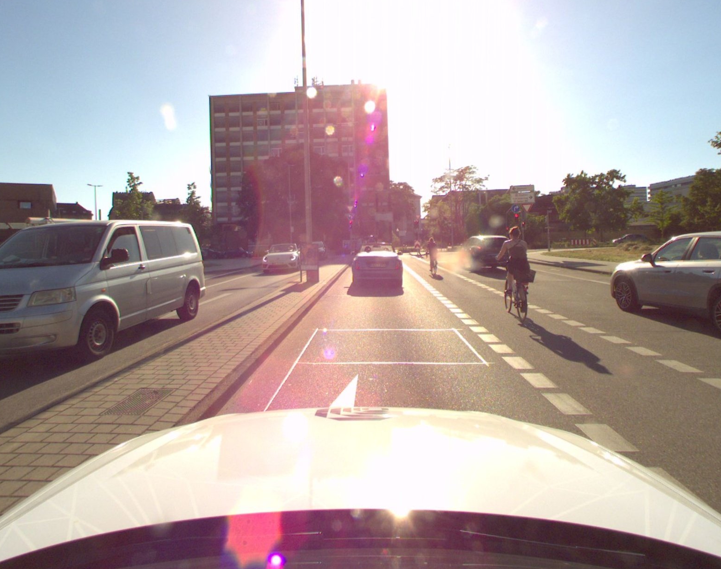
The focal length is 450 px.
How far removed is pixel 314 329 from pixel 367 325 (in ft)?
3.13

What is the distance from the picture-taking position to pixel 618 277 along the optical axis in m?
9.87

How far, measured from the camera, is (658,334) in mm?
7173

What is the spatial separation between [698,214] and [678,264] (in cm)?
8040

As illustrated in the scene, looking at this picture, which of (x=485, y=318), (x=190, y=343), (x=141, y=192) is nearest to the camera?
(x=190, y=343)

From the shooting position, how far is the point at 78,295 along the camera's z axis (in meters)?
5.81

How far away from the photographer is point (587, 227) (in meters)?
71.3

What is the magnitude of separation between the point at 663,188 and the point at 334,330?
81271 millimetres

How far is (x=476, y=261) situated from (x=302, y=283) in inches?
368

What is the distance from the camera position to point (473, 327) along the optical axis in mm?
7913

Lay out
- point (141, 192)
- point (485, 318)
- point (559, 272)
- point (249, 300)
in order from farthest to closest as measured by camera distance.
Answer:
point (141, 192) → point (559, 272) → point (249, 300) → point (485, 318)

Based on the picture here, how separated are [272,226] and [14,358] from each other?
7175 cm

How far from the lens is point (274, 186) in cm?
7811

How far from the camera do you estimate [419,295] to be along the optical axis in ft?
40.3

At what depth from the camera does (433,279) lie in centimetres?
1685

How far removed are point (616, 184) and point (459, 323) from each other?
248 feet

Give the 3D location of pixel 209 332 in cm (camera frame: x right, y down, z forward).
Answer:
(-230, 70, 683)

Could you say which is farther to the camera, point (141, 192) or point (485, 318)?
point (141, 192)

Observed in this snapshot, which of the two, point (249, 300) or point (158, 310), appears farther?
point (249, 300)

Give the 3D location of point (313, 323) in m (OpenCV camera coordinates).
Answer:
(-0.87, 0.69, 8.16)

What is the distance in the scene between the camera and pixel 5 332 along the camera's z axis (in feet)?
17.9

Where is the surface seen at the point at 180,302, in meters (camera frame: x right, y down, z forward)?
(-3.44, 0.33, 8.51)

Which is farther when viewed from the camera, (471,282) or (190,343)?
(471,282)
